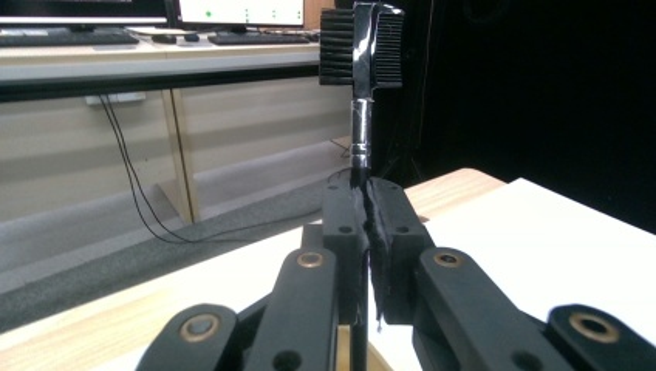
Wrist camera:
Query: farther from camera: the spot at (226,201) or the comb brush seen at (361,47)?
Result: the spot at (226,201)
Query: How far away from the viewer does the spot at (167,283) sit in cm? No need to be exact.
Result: 37 cm
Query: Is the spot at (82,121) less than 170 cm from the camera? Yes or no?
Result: yes
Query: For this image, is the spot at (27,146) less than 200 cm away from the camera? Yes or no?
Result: yes
